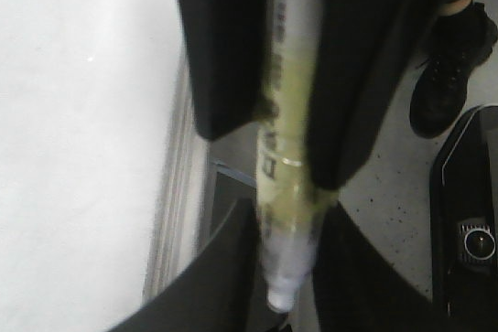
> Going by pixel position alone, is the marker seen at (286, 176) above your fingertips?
Yes.
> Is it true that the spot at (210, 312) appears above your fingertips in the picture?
No.
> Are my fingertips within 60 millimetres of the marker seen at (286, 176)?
Yes.
